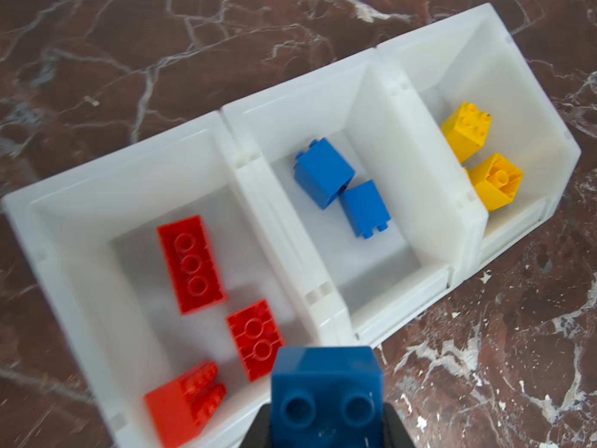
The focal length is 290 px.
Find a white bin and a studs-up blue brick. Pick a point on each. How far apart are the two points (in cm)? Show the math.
White bin: at (311, 247), depth ≈ 17.6 cm
Studs-up blue brick: at (328, 382), depth ≈ 7.8 cm
Offset across the image ≈ 3.8 cm
Depth offset = 17.6 - 7.8 = 9.8 cm
Distance = √(offset across the image² + depth offset²) = √(3.8² + 9.8²) = 10.5 cm
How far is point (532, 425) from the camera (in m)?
0.271
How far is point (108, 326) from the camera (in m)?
0.164
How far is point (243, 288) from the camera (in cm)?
23.9
